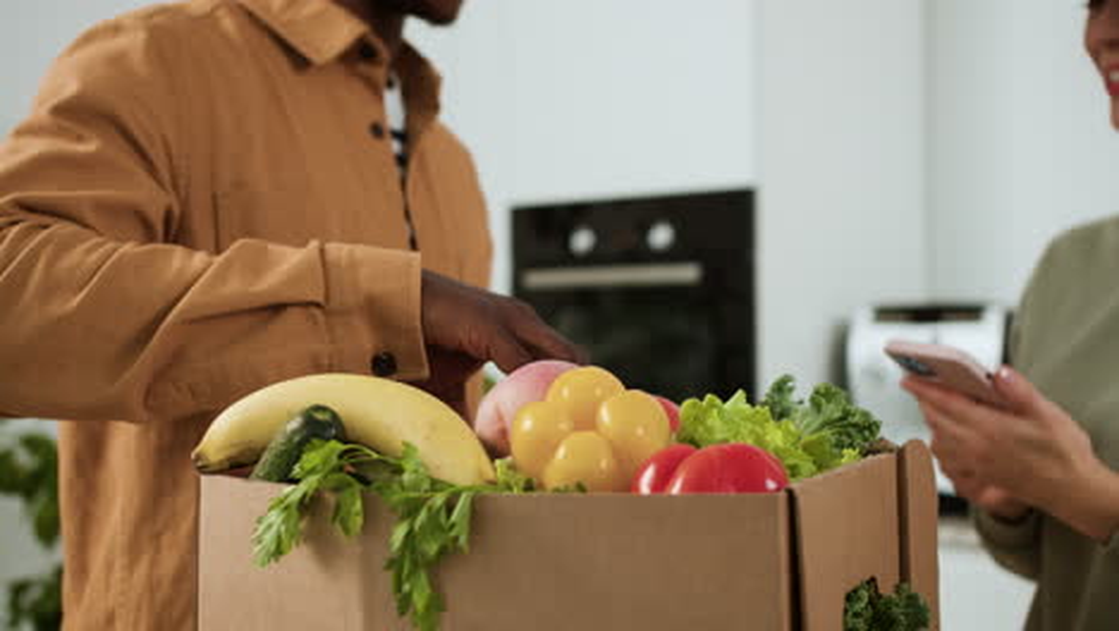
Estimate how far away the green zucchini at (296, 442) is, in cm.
62.6
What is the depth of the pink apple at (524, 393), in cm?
79.4
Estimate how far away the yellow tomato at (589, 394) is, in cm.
71.3
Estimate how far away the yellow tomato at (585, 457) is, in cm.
63.4
